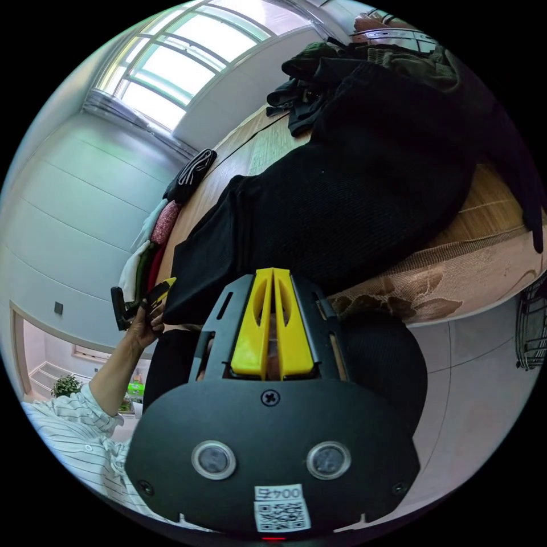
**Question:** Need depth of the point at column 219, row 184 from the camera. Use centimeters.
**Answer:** 93 cm

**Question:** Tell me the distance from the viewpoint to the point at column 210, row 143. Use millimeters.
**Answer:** 2796 mm

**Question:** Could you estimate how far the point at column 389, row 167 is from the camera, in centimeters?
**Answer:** 22 cm

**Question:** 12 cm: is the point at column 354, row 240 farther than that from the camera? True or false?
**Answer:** true

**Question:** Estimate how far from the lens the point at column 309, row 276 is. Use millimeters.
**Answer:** 278 mm

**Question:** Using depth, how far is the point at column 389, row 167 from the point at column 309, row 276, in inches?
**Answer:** 11 in

